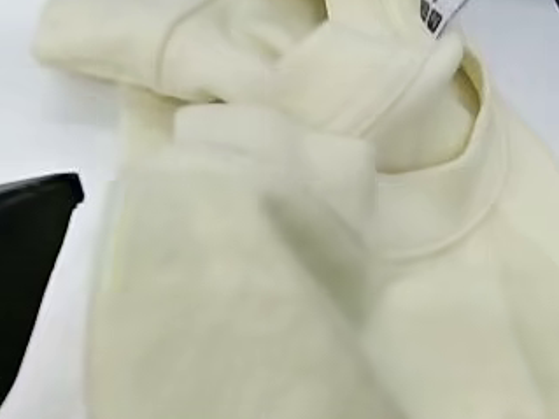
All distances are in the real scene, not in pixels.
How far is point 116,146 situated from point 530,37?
18.2 cm

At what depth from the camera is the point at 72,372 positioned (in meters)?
0.124

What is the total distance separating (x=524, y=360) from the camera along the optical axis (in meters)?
0.132

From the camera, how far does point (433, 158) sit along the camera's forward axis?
15.1 centimetres

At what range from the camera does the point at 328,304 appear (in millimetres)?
81

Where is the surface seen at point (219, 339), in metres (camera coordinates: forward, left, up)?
(0.075, 0.008, -0.017)

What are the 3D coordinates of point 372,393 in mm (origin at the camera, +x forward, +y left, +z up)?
(79, -14, -27)

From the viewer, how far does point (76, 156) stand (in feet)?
0.518

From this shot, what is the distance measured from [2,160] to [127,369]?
9.5 centimetres

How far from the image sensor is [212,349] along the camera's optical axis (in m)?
0.075

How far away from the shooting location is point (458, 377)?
128 millimetres

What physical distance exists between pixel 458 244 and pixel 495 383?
0.127 feet

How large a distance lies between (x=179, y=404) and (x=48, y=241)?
0.036 meters

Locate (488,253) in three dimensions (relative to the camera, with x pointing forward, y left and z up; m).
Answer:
(0.148, -0.061, -0.013)

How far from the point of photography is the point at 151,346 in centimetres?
8.1

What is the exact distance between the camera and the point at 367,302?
0.132 metres

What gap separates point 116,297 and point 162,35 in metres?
0.085
